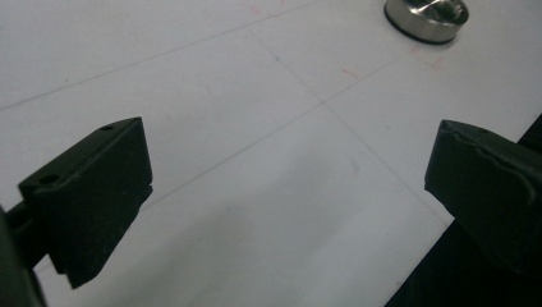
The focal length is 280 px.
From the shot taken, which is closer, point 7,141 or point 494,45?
point 7,141

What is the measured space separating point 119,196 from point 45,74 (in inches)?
5.60

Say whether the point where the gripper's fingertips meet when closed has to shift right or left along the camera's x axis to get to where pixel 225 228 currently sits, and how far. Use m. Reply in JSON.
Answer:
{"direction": "left", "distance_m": 0.027}

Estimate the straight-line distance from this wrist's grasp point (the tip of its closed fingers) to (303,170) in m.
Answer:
0.057

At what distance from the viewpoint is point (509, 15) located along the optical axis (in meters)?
0.313

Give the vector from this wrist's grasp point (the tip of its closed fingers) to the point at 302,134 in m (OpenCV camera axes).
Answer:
(0.015, -0.007, 0.067)

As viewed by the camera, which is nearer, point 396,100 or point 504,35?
point 396,100

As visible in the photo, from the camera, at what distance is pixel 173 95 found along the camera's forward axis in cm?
17.2

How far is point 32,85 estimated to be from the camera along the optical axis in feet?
0.516

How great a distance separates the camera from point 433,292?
137 mm

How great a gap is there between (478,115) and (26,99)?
0.305 m

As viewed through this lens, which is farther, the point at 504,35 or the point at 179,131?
the point at 504,35

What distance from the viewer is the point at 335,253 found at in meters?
0.139

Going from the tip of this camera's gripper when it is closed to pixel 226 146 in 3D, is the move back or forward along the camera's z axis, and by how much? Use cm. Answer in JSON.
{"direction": "forward", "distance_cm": 5.3}

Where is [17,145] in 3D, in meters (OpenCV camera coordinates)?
(-0.127, -0.004, 0.138)

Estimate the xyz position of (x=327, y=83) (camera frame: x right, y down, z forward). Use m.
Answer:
(0.041, -0.051, 0.203)

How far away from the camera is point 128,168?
0.075m

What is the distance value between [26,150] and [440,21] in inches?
12.28

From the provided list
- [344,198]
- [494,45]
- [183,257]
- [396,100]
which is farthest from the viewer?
[494,45]

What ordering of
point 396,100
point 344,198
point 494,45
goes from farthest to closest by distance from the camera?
1. point 494,45
2. point 396,100
3. point 344,198

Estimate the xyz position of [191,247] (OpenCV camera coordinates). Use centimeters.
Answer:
(-3.7, 4.3, 12.8)

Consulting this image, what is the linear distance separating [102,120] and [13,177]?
0.047 meters

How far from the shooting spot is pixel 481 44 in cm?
27.1

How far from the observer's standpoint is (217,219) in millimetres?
137

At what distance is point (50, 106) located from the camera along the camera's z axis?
152 mm

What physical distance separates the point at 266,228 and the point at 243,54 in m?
0.129
